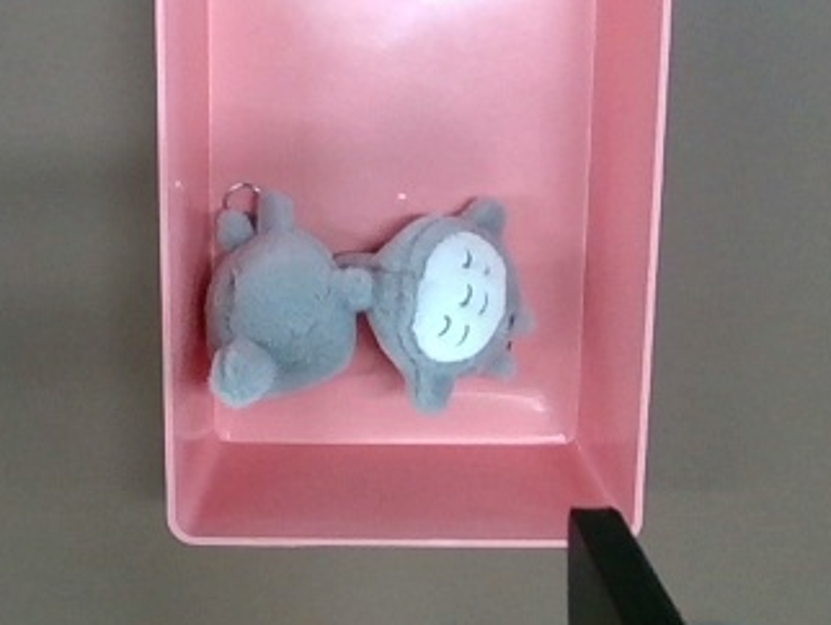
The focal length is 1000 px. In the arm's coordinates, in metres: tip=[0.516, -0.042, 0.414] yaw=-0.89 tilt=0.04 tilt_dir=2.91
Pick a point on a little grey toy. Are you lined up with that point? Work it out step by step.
Little grey toy: pixel (447, 300)
Spot straight below the gripper: (335, 167)
Error right in the picture: about 0.059 m
Error up in the picture: about -0.059 m
Picture right, in the arm's axes = (cos(yaw), sin(yaw)) = (cos(-0.89), sin(-0.89)) = (0.629, -0.777)
Picture up, in the arm's axes = (-sin(yaw), cos(yaw)) = (0.777, 0.629)
Move = error right * picture right + error up * picture up = 0.059 * (0.629, -0.777) + (-0.059) * (0.777, 0.629) = (-0.009, -0.083) m
Target = tip + move = (0.516, -0.042) + (-0.009, -0.083) = (0.507, -0.125) m
Distance to move = sqrt((-0.009)^2 + (-0.083)^2) = 0.083 m
Lined up (within 0.02 m)? 0.083 >= 0.02, so no
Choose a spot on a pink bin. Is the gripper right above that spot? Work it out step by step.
Pink bin: pixel (628, 187)
Spot straight below the gripper: (335, 167)
Error right in the picture: about 0.152 m
Error up in the picture: about -0.002 m
Picture right, in the arm's axes = (cos(yaw), sin(yaw)) = (cos(-0.89), sin(-0.89)) = (0.629, -0.777)
Picture up, in the arm's axes = (-sin(yaw), cos(yaw)) = (0.777, 0.629)
Move = error right * picture right + error up * picture up = 0.152 * (0.629, -0.777) + (-0.002) * (0.777, 0.629) = (0.094, -0.119) m
Target = tip + move = (0.516, -0.042) + (0.094, -0.119) = (0.610, -0.161) m
Distance to move = sqrt(0.094^2 + (-0.119)^2) = 0.152 m
Lined up (within 0.02 m)? 0.152 >= 0.02, so no
